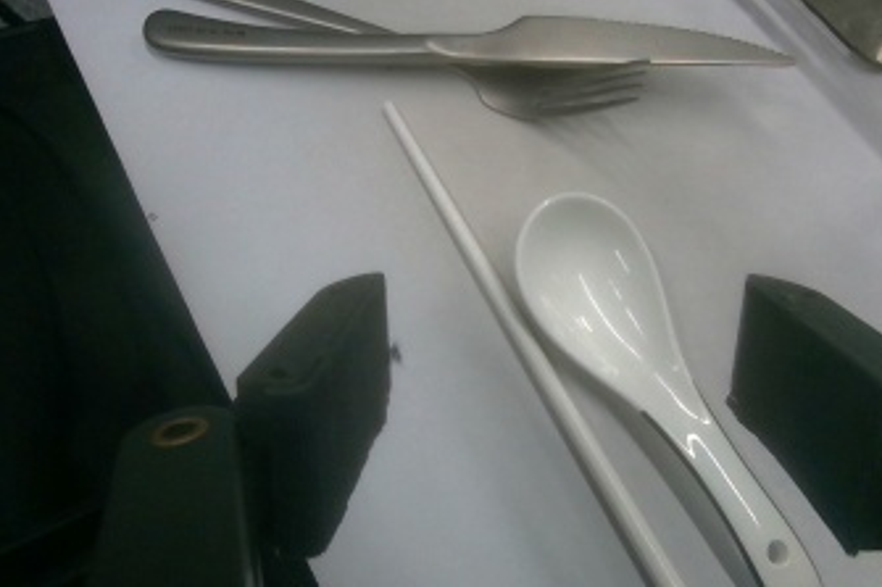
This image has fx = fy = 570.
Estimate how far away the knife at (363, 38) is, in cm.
20.2
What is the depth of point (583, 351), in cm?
16.8
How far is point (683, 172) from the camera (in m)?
0.206
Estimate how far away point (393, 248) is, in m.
0.187
